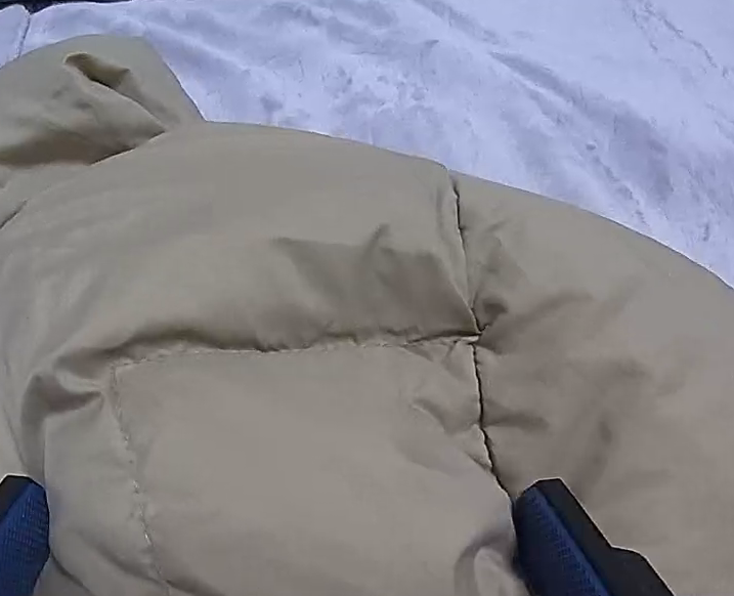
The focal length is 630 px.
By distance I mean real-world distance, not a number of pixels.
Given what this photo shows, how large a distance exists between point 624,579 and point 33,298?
0.395 ft

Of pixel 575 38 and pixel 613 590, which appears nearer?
pixel 613 590

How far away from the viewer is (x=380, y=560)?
0.321 ft

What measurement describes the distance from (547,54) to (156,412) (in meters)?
0.355

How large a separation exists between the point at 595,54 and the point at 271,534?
1.340 ft

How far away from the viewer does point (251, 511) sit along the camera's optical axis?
99 millimetres

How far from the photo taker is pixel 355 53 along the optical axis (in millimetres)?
308

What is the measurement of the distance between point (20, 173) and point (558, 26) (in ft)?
1.244

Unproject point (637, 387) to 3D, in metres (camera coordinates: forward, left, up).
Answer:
(0.137, -0.063, -0.020)

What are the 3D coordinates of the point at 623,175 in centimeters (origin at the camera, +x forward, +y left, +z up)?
(33.4, -14.6, 6.9)

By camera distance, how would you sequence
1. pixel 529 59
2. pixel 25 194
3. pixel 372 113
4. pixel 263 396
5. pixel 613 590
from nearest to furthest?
pixel 613 590 → pixel 263 396 → pixel 25 194 → pixel 372 113 → pixel 529 59

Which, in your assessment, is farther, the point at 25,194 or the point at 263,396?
the point at 25,194

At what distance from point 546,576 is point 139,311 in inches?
3.51

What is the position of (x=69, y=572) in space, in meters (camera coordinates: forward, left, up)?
(0.092, 0.050, -0.047)

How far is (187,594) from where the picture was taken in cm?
9.0

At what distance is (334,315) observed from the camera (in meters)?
0.132

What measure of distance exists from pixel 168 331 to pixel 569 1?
44.5 cm

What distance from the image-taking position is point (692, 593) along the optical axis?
0.118 meters

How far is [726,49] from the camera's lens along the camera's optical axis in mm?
528

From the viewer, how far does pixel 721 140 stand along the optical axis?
41.2 centimetres

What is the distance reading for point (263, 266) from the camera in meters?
0.127

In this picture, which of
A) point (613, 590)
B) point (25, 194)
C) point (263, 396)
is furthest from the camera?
point (25, 194)

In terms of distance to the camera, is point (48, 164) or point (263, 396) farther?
point (48, 164)
